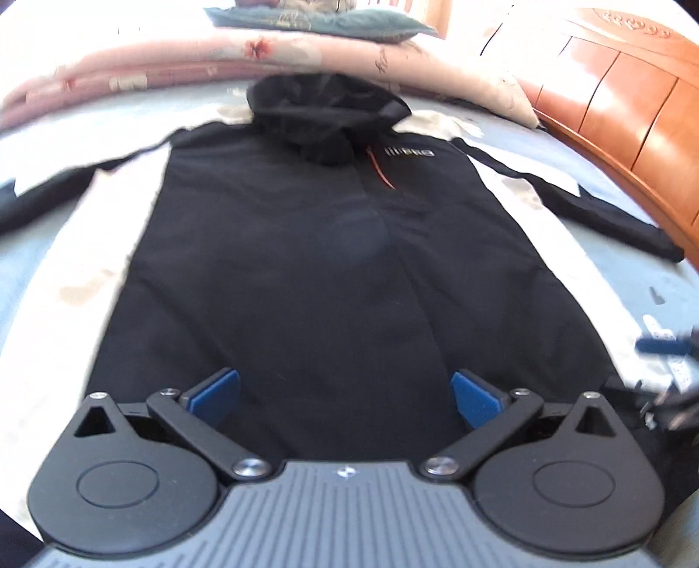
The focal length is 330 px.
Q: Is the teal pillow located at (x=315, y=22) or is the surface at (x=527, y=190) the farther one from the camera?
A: teal pillow located at (x=315, y=22)
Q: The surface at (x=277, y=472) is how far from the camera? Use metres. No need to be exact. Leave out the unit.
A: 0.06
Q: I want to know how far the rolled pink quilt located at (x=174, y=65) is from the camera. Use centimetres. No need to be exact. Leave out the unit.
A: 63
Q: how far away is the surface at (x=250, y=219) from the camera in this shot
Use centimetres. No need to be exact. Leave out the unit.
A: 24
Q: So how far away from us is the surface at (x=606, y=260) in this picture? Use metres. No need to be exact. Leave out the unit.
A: 0.32
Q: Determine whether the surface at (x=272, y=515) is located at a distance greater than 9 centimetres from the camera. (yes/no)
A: No.
